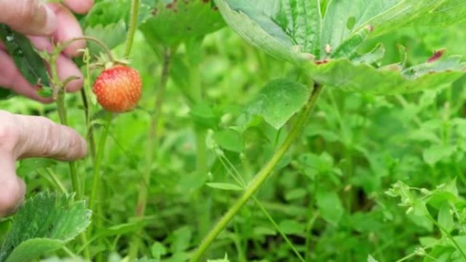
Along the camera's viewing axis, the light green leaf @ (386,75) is 23 in out.
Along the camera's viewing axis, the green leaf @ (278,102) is 25 in out.
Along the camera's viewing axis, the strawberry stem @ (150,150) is 31 in out.
